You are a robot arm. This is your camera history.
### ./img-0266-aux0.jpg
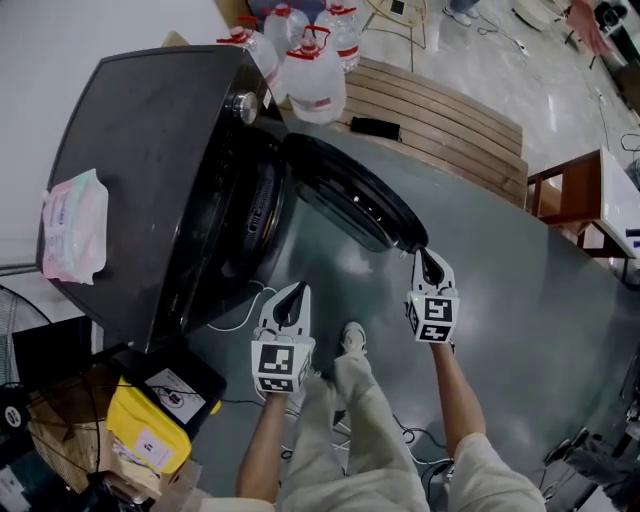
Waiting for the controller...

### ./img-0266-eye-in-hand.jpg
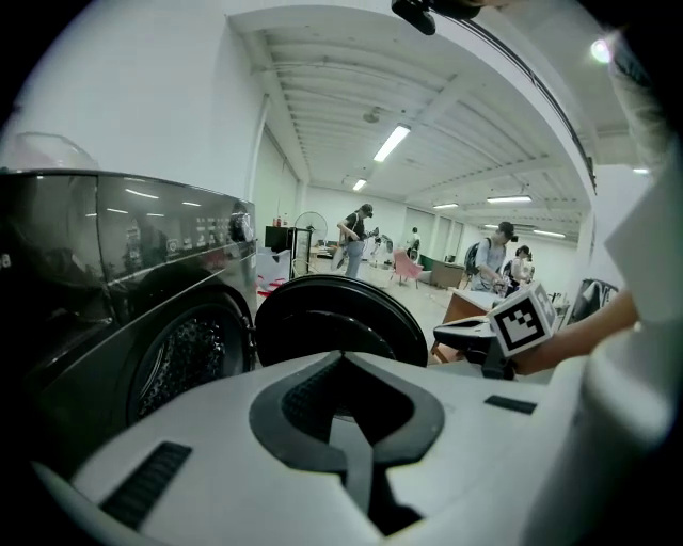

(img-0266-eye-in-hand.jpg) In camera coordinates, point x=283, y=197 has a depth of 3.66m.
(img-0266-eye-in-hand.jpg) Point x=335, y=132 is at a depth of 2.49m.
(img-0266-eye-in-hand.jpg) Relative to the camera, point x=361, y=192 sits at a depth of 5.57m.
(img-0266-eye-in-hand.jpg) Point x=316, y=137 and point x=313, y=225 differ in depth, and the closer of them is point x=316, y=137.
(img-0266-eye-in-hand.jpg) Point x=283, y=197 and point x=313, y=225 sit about 1.08m from each other.
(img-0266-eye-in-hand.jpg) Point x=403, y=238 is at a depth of 5.82m.
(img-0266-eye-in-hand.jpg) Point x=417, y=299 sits 3.34m from the camera.
